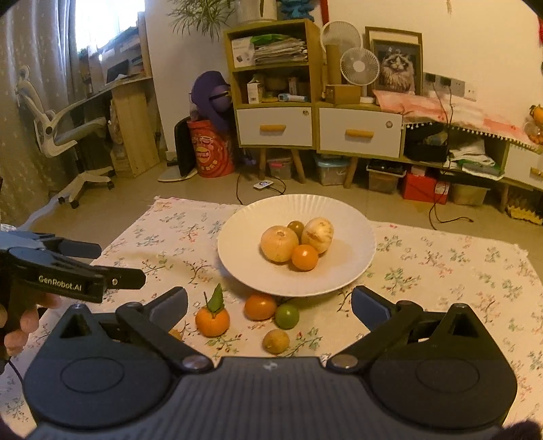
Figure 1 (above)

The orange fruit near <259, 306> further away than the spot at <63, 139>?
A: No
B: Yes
A: No
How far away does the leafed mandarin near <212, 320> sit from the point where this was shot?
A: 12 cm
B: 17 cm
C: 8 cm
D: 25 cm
D: 25 cm
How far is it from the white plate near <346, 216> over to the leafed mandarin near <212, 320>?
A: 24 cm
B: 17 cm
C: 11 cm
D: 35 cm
A: 24 cm
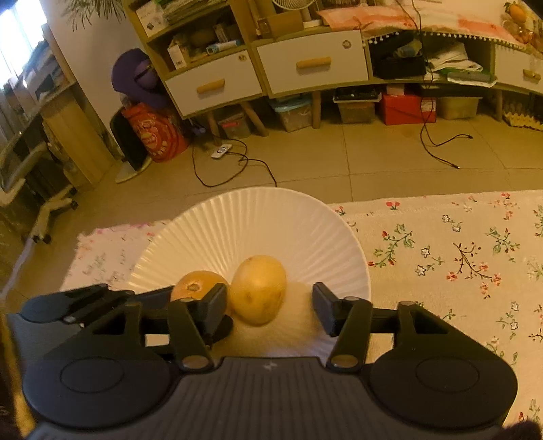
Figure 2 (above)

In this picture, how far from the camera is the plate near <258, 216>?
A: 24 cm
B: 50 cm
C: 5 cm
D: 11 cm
A: 24 cm
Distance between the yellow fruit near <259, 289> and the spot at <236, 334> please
5 cm.
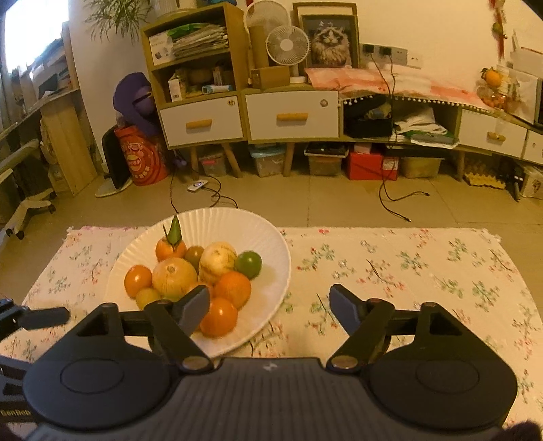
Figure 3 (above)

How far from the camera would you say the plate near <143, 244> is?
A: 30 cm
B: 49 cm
A: 30 cm
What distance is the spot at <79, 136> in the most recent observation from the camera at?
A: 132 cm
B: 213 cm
A: 132 cm
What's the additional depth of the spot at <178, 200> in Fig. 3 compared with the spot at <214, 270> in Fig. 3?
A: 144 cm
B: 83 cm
B: 83 cm
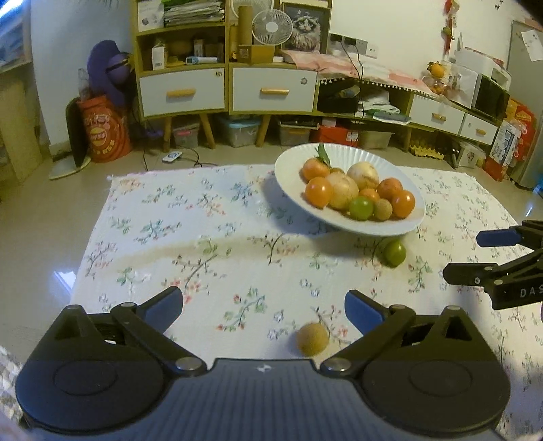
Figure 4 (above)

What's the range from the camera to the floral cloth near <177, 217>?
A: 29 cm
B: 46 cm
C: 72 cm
A: 29 cm
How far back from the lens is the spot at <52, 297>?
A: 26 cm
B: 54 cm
B: 54 cm
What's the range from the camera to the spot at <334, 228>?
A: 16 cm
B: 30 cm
B: 30 cm
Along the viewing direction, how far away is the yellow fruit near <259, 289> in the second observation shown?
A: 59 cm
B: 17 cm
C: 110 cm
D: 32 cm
B: 17 cm
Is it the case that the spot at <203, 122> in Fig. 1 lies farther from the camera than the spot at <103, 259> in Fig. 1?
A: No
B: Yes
B: Yes
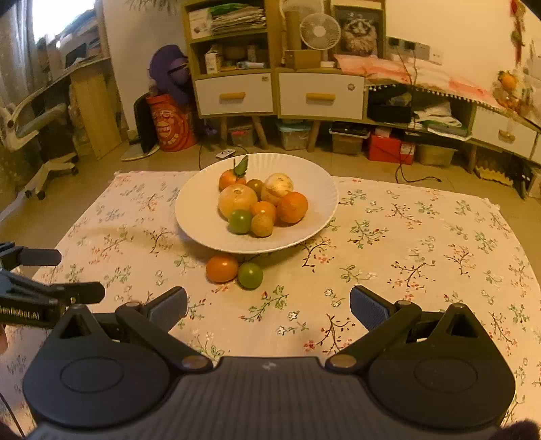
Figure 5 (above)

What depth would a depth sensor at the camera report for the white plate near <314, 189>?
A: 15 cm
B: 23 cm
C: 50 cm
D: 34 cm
D: 34 cm
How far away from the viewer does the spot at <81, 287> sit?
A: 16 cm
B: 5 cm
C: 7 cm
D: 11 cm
A: 16 cm
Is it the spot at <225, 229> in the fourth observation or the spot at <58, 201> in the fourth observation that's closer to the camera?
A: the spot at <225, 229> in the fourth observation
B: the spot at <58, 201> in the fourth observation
A: the spot at <225, 229> in the fourth observation
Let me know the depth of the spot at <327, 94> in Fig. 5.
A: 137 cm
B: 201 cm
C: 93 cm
C: 93 cm
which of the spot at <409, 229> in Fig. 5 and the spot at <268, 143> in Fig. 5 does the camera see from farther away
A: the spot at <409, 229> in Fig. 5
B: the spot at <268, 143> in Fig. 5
B: the spot at <268, 143> in Fig. 5
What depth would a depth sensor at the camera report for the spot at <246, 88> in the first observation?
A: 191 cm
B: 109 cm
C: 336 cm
B: 109 cm
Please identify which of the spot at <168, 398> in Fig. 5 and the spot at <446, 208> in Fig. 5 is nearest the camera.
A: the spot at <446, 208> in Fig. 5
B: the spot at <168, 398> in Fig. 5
B: the spot at <168, 398> in Fig. 5
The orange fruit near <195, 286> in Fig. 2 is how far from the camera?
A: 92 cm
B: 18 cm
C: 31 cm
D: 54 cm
B: 18 cm
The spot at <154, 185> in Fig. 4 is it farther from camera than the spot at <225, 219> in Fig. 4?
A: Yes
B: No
A: Yes
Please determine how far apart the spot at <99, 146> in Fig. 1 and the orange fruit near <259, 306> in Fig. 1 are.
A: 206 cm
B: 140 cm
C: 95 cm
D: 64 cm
A: 206 cm
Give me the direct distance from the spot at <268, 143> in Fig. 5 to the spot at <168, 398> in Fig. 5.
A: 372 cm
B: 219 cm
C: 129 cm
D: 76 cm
C: 129 cm
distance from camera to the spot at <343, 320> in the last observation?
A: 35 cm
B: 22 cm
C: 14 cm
B: 22 cm
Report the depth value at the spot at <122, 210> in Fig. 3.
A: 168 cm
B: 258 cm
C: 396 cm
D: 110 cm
D: 110 cm
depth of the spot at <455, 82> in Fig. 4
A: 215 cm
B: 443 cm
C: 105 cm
C: 105 cm
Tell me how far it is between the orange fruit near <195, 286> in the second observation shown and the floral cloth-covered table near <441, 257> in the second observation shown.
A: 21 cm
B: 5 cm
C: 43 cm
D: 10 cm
A: 21 cm
